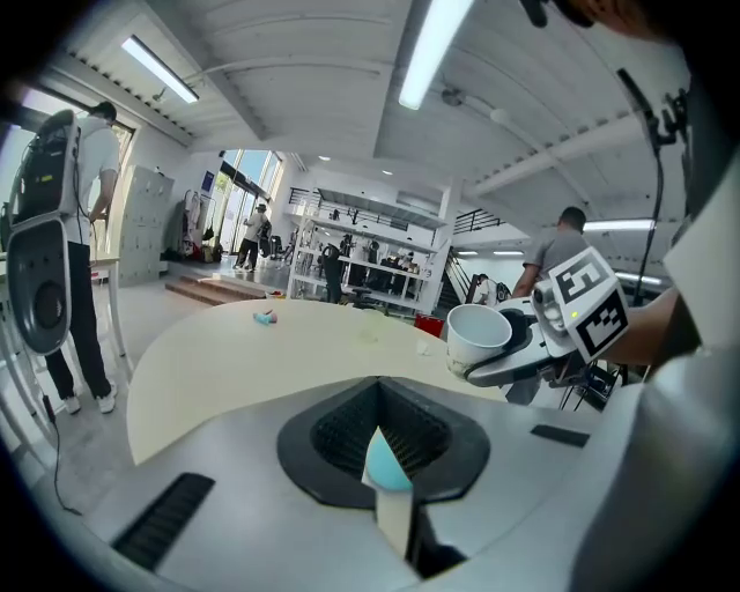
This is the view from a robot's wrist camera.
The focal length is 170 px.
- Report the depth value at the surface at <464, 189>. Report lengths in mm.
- Estimated at 2618 mm.
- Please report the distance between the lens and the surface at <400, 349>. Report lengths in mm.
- About 591 mm from the camera.
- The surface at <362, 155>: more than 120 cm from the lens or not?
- yes
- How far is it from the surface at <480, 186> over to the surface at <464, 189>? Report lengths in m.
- I get 0.296 m.
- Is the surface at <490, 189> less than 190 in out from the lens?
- yes
